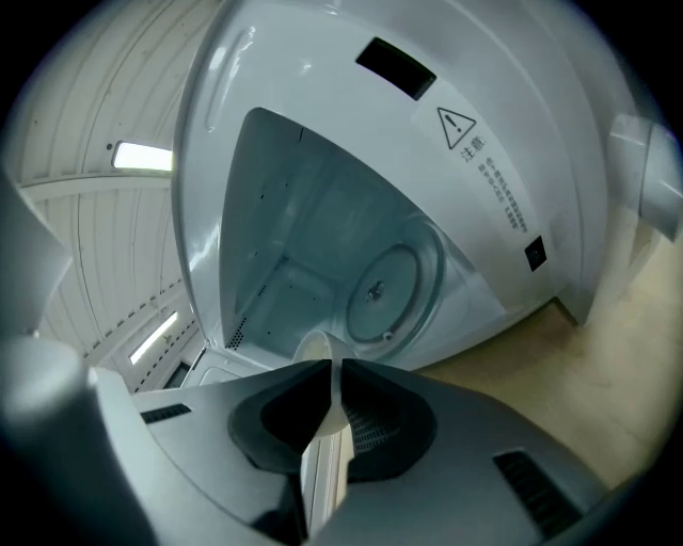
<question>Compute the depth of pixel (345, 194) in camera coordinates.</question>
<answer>29.1 cm.</answer>
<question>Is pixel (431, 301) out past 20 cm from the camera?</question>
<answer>No.</answer>
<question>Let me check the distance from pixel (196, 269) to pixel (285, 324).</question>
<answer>23.6 cm.</answer>
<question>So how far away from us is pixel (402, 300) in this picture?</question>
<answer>19.5 cm.</answer>
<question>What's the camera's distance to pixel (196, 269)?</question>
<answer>9.1 cm.</answer>
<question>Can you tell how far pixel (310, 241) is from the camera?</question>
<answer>37.7 cm.</answer>
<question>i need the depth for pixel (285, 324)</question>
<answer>30.6 cm.</answer>
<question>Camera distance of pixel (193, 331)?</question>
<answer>329.9 cm.</answer>
